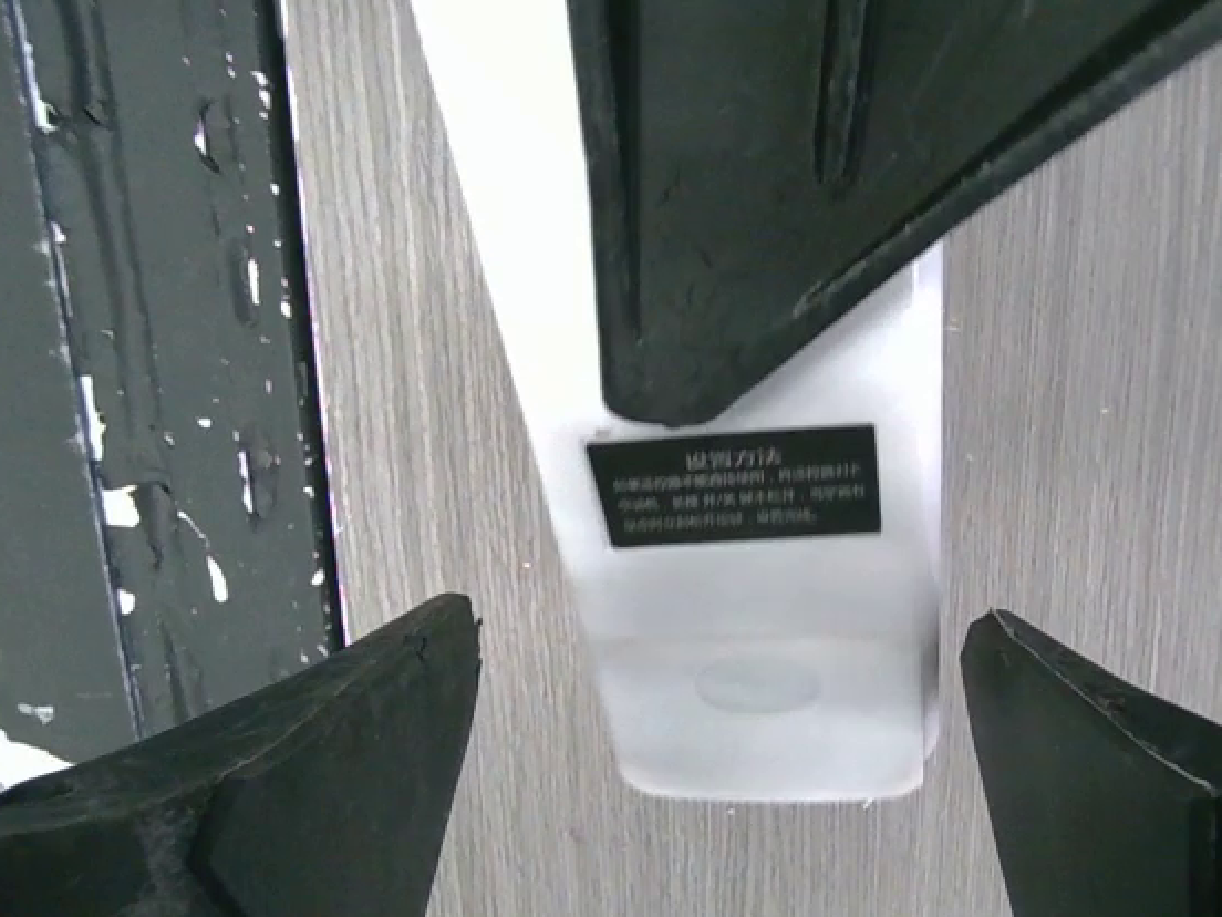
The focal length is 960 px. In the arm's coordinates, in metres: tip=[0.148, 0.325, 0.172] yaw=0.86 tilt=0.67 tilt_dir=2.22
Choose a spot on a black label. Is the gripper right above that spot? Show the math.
Black label: at (733, 488)
Spot straight below the gripper: (718, 616)
Gap right in the image ≈ -0.002 m
Gap up in the image ≈ 0.025 m
Image right, in the arm's axes = (cos(yaw), sin(yaw)) = (cos(0.86), sin(0.86)) = (0.652, 0.758)
Image up, in the arm's axes = (-sin(yaw), cos(yaw)) = (-0.758, 0.652)
Move = gap right × image right + gap up × image up = -0.002 × (0.652, 0.758) + 0.025 × (-0.758, 0.652) = (-0.020, 0.015) m
Target = tip + move = (0.148, 0.325) + (-0.020, 0.015) = (0.128, 0.340) m
Length of the move = √((-0.020)² + 0.015²) = 0.025 m
Lined up (within 0.02 m)? 0.025 ≥ 0.02, so no
